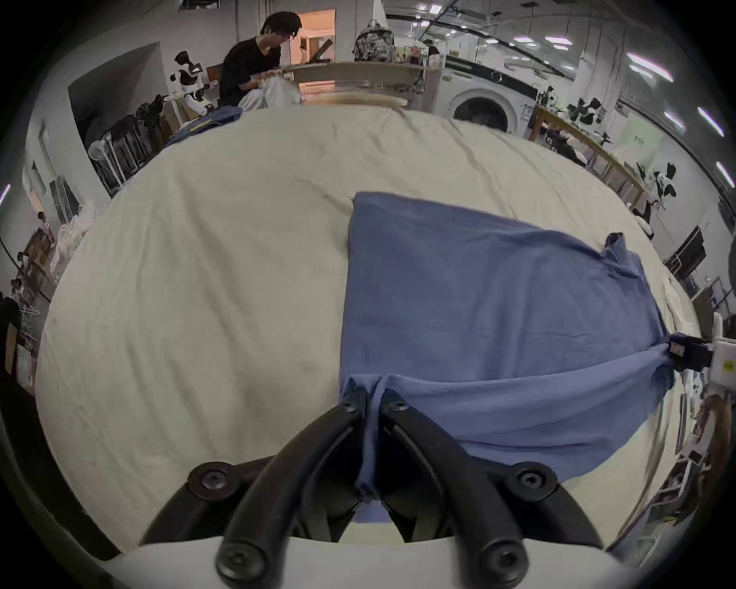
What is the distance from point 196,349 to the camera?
5.53 inches

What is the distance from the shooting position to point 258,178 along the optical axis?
255 millimetres

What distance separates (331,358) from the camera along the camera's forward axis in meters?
0.149

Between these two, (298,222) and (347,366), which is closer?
(347,366)

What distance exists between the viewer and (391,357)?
151 mm

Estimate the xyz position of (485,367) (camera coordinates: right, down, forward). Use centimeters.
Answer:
(9.3, 5.7, 15.0)

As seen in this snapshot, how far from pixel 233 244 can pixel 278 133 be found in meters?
0.345

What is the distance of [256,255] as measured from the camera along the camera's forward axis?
7.39 inches

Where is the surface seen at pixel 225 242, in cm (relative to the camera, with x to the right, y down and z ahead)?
(-14.9, -5.5, 19.4)

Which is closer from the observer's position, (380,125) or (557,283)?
(557,283)

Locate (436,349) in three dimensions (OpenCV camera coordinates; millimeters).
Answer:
(51, 40, 155)

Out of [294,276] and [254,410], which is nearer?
[254,410]

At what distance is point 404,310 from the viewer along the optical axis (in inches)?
6.64

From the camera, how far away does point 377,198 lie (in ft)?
0.770

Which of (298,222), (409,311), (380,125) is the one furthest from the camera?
(380,125)

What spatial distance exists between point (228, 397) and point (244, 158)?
372 mm

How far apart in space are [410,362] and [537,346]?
0.127 meters

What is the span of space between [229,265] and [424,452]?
0.690 feet

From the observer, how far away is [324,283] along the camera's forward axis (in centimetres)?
17.8

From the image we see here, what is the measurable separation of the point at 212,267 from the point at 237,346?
0.297 ft

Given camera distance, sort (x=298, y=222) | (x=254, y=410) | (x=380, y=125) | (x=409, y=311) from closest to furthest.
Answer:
1. (x=254, y=410)
2. (x=409, y=311)
3. (x=298, y=222)
4. (x=380, y=125)

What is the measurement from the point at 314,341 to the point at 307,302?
1.27 inches

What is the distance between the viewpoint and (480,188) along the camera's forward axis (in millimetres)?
278
